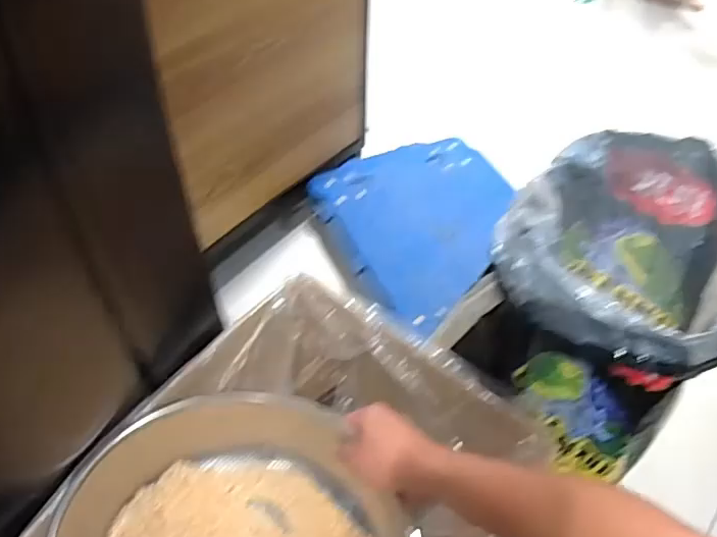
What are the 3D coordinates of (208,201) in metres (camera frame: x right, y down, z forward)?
(-0.262, -0.118, 1.064)

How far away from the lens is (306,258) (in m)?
1.242

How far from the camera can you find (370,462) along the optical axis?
1.722ft

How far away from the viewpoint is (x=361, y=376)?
0.725 metres

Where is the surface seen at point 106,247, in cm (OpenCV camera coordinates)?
(-21.9, -2.2, 50.8)

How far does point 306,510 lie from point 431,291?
0.528 meters

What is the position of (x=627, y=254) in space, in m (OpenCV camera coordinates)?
(0.309, -0.020, 0.676)

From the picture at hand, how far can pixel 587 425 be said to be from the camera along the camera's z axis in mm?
562

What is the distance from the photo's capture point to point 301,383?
2.477ft

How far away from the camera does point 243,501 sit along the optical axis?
63.8 centimetres

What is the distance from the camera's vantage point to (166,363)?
2.111 ft

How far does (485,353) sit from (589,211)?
19.6 cm

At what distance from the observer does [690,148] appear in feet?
1.873

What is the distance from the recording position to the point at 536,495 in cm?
38.2
